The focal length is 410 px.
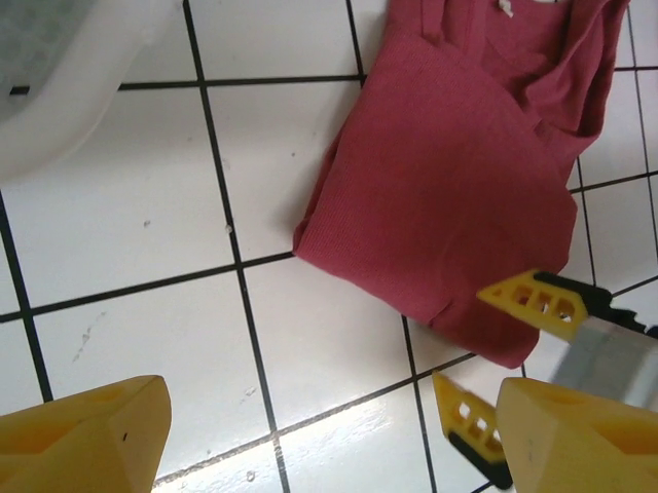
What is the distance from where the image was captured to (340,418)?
250 mm

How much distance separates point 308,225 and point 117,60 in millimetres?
126

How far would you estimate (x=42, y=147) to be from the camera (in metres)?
0.187

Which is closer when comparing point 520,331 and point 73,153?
point 73,153

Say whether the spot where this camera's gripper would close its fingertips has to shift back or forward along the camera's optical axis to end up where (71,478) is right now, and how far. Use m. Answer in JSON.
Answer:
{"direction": "back", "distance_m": 0.034}

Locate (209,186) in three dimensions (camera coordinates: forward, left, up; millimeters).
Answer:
(218, 63, 34)

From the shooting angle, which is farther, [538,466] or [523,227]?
[523,227]

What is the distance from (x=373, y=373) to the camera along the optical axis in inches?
10.22

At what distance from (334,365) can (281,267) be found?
6.9 cm

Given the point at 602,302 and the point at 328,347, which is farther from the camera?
the point at 328,347

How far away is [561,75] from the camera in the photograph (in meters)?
0.319

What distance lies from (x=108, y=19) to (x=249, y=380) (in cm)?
19.9

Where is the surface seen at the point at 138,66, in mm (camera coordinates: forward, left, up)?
(203, 95, 92)

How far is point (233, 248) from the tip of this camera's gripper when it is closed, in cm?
14.4

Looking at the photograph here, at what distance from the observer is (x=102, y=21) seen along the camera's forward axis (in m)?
0.197

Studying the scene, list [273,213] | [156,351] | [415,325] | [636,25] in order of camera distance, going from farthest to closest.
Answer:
[636,25] > [415,325] > [273,213] > [156,351]

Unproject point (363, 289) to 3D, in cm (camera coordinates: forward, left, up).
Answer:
(24.1, -2.1, -2.4)

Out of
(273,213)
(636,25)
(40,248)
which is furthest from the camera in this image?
(636,25)

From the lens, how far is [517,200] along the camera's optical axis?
292mm

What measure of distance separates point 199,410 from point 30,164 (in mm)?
145

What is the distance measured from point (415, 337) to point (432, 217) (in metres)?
0.081

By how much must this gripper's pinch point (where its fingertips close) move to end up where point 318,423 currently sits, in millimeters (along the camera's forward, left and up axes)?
(150, 7, -71)

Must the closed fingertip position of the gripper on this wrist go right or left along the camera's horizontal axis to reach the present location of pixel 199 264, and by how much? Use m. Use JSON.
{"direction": "left", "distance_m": 0.069}

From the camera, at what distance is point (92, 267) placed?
195 millimetres

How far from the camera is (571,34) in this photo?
320mm

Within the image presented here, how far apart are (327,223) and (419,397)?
0.459 ft

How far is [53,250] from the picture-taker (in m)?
0.188
